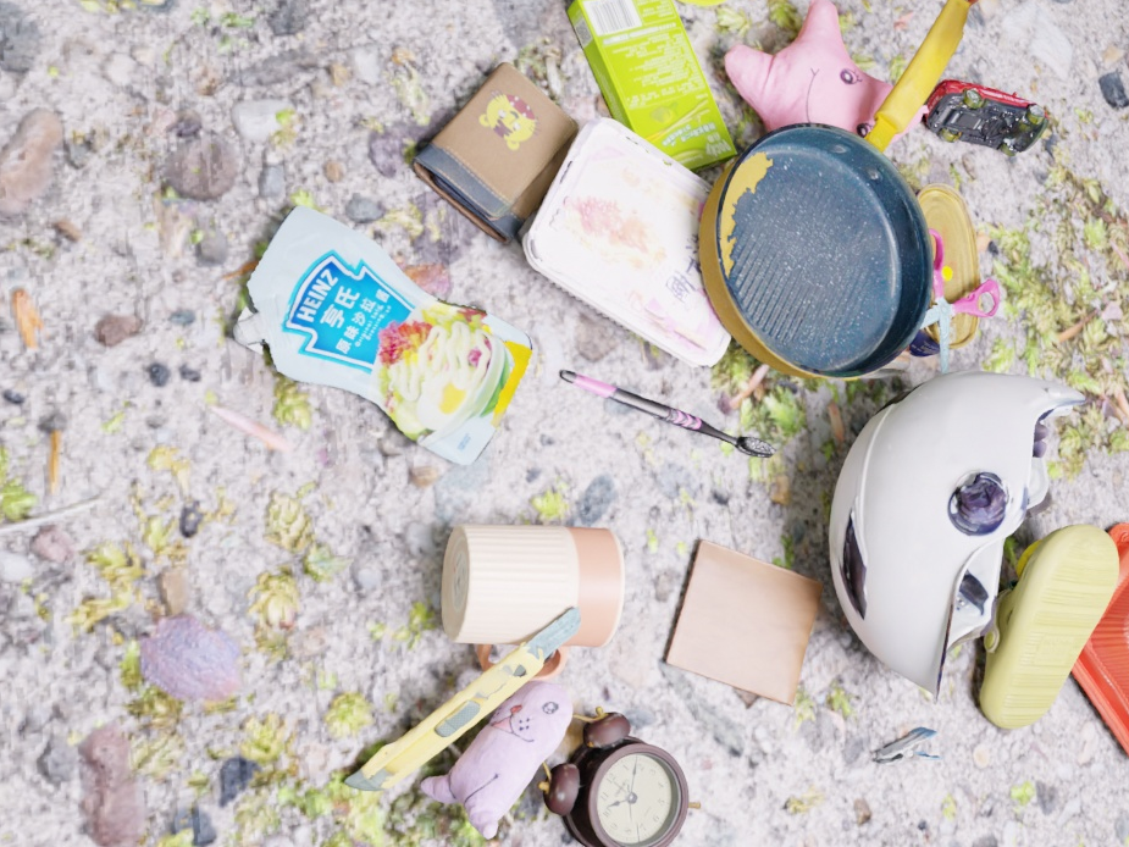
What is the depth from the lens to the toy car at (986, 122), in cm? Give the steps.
Opposite edges: (926, 103), (1044, 131)
True size across the line of sight ≈ 11.3 cm
Apparent size = sqrt((1044 - 926)^2 + (131 - 103)^2) = 121 px
Focal length ≈ 1120 px
Distance = focal length * true size / apparent size = 1120 * 11.3 / 121 = 104.6 cm
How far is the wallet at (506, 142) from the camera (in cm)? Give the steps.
Opposite edges: (544, 92), (449, 203)
True size across the line of sight ≈ 10.8 cm
Apparent size = sqrt((544 - 449)^2 + (203 - 92)^2) = 146 px
Distance = focal length * true size / apparent size = 1120 * 10.8 / 146 = 82.8 cm
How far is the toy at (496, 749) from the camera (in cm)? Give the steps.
Opposite edges: (566, 689), (469, 822)
True size across the line of sight ≈ 10.9 cm
Apparent size = sqrt((566 - 469)^2 + (822 - 689)^2) = 165 px
Distance = focal length * true size / apparent size = 1120 * 10.9 / 165 = 74.0 cm
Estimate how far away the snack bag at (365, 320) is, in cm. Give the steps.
Opposite edges: (252, 270), (507, 410)
True size across the line of sight ≈ 19.9 cm
Apparent size = sqrt((507 - 252)^2 + (410 - 270)^2) = 291 px
Distance = focal length * true size / apparent size = 1120 * 19.9 / 291 = 76.6 cm
